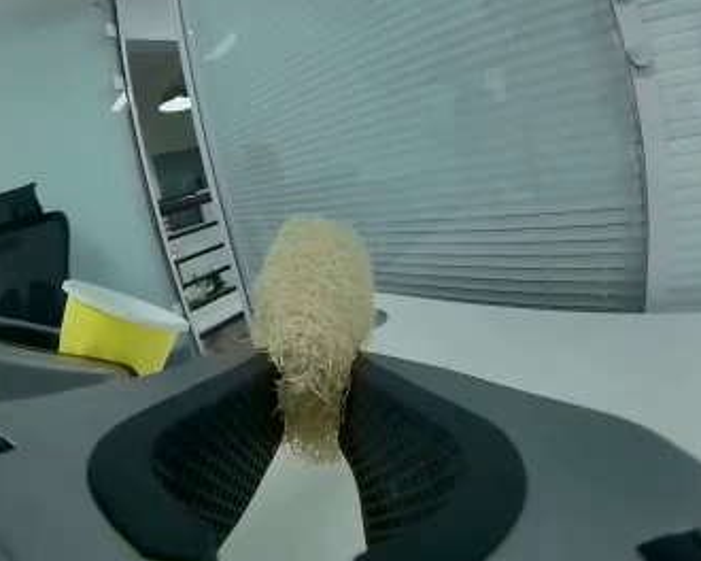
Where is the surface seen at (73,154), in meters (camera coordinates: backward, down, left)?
(-1.183, -0.550, 1.406)

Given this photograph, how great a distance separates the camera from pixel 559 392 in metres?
0.30

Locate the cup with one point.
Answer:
(115, 326)

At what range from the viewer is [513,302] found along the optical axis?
1.660 feet

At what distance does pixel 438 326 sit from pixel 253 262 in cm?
68.1

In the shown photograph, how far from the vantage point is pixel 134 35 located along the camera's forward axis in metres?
1.25

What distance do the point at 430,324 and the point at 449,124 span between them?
30.1cm

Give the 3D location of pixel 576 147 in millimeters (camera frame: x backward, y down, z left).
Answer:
(-352, -154, -303)

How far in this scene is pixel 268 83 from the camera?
622 mm

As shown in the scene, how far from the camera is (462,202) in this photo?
19.20 inches

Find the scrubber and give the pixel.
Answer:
[313, 321]

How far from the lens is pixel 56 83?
1018mm

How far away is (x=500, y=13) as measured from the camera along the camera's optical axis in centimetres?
31.3

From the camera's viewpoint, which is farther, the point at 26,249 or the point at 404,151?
the point at 26,249

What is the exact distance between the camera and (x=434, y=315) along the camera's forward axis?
49.4cm

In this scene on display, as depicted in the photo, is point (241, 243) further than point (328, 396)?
Yes

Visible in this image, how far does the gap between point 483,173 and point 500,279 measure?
17.4 cm

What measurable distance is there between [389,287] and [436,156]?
11.16 inches

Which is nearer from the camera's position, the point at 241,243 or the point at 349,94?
the point at 349,94
